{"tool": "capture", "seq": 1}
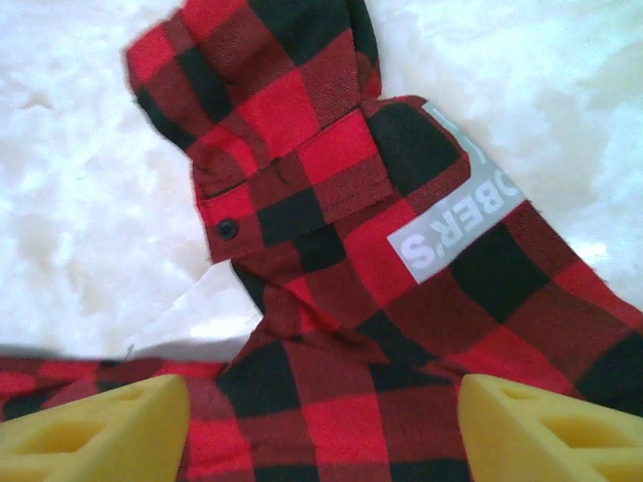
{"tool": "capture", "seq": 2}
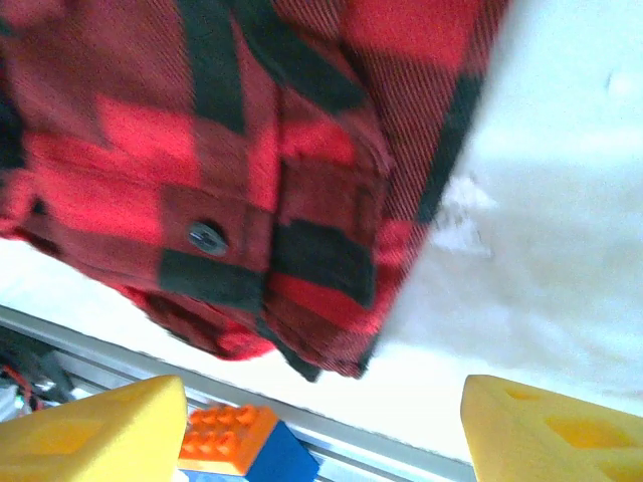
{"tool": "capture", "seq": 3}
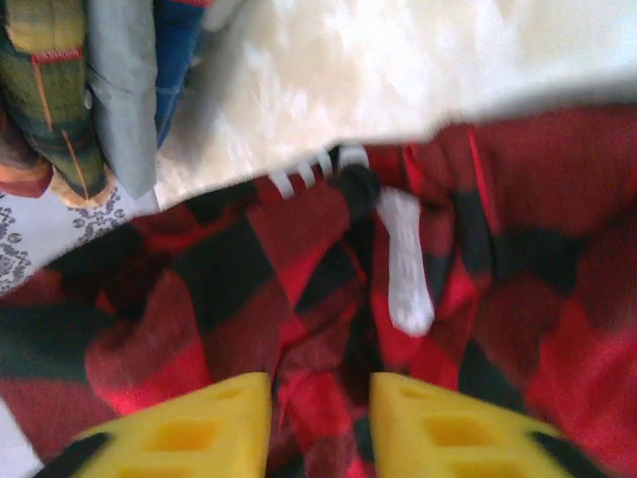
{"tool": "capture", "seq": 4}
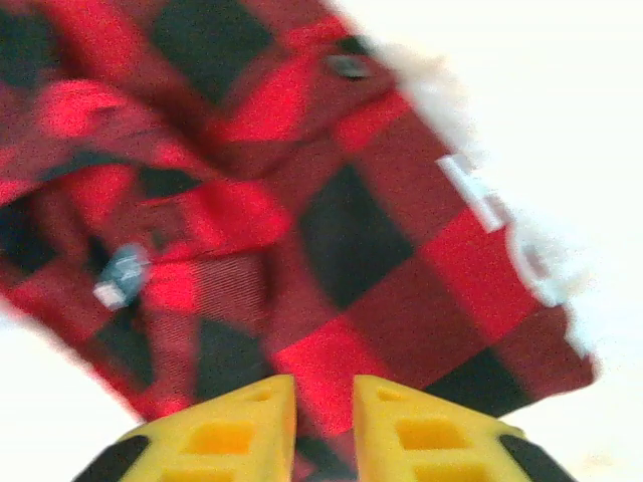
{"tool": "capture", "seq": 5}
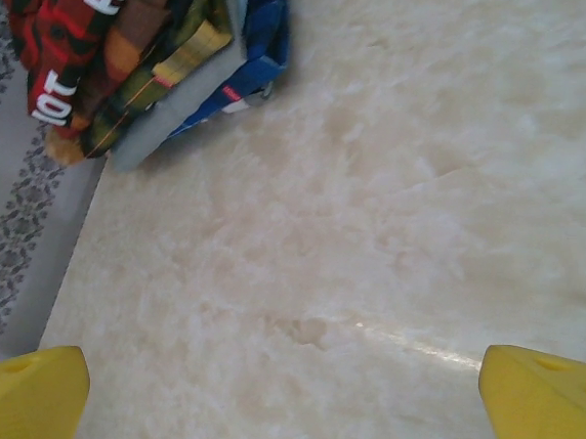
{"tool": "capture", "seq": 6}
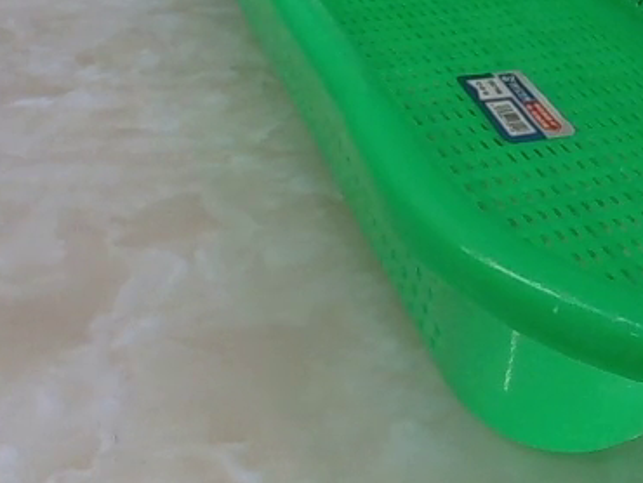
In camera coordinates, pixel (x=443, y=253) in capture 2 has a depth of 10.7 cm.
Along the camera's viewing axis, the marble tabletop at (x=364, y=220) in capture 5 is 38.3 cm out.
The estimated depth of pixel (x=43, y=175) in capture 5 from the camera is 70.8 cm.
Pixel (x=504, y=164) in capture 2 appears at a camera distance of 8.8 cm.
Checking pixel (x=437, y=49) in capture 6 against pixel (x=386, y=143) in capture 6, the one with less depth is pixel (x=386, y=143) in capture 6.
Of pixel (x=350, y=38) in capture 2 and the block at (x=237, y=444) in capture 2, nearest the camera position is pixel (x=350, y=38) in capture 2.
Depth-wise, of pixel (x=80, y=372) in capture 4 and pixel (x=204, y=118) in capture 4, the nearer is pixel (x=204, y=118) in capture 4.
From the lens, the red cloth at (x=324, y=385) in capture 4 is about 14.8 cm away.
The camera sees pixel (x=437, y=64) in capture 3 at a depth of 16.5 cm.
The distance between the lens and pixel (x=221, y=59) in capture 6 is 34.1 cm.
